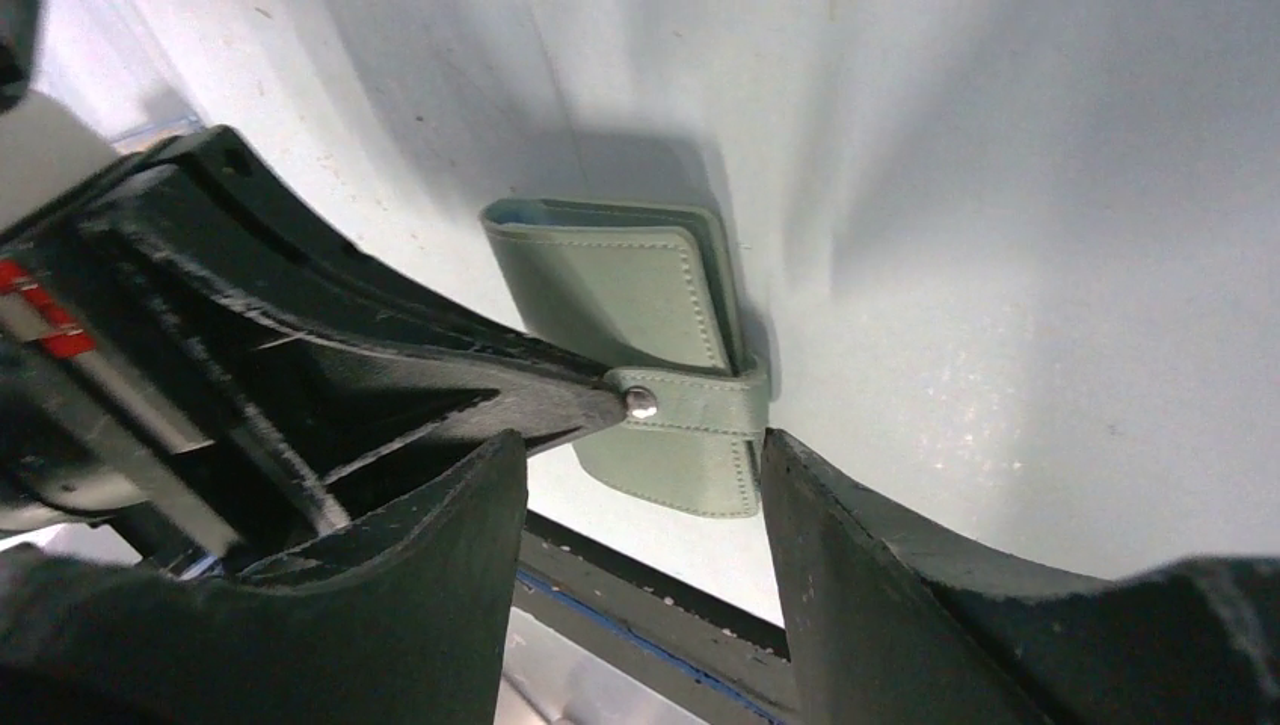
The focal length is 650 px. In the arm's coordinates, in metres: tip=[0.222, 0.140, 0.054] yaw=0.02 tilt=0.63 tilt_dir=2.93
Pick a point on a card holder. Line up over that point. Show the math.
Card holder: pixel (627, 289)
Where the gripper would land: (713, 363)
Error right in the picture ≈ -0.025 m
Error up in the picture ≈ 0.015 m
Picture right, in the arm's axes = (cos(yaw), sin(yaw)) = (cos(0.02), sin(0.02)) = (1.000, 0.020)
Picture up, in the arm's axes = (-sin(yaw), cos(yaw)) = (-0.020, 1.000)
Move = error right · picture right + error up · picture up = -0.025 · (1.000, 0.020) + 0.015 · (-0.020, 1.000) = (-0.025, 0.014) m
New position = tip + move = (0.222, 0.140) + (-0.025, 0.014) = (0.197, 0.154) m
Length of the move = √((-0.025)² + 0.014²) = 0.029 m
Lined up to begin with (within 0.02 m)? 0.029 ≥ 0.02, so no
